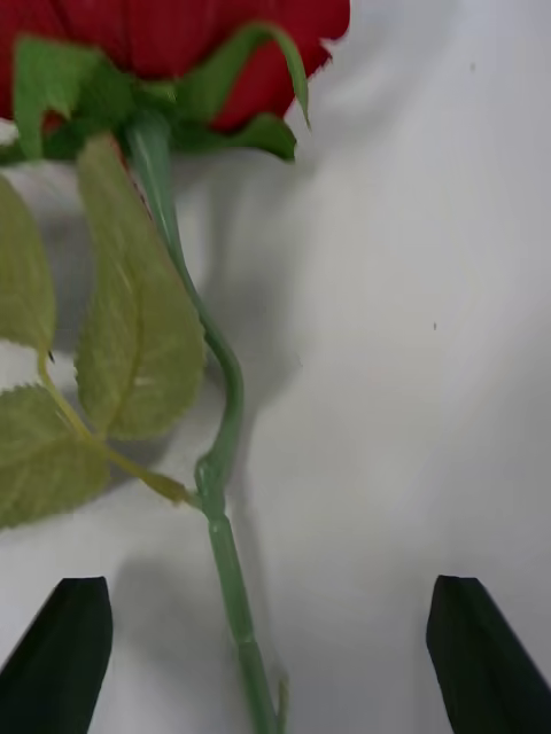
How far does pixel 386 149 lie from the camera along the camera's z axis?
0.126m

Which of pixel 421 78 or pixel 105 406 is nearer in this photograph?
pixel 105 406

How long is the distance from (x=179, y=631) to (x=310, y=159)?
0.427 ft

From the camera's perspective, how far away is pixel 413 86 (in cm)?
12.9

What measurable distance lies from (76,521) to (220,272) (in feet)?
0.247

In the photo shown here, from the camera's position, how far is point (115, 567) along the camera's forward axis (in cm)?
11.4

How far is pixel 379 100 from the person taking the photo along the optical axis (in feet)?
0.421

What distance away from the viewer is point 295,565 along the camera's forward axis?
0.114 m

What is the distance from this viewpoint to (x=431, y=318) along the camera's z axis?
121mm

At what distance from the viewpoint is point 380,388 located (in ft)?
0.389

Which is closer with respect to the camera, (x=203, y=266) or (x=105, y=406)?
(x=105, y=406)

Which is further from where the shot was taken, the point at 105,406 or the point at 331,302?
the point at 331,302

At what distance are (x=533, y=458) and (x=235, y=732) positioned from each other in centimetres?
10.1

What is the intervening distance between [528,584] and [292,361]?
0.271 feet

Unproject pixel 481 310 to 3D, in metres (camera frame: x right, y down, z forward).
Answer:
(0.056, -0.015, 0.121)

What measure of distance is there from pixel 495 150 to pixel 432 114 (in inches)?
0.82

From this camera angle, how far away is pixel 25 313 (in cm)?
9.9

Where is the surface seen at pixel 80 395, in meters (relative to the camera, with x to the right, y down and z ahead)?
(-0.041, 0.006, 0.096)

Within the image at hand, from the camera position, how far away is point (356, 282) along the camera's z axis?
0.122 meters

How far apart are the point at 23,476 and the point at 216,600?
0.183 ft

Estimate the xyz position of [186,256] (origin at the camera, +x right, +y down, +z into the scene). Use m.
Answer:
(-0.024, -0.030, 0.123)
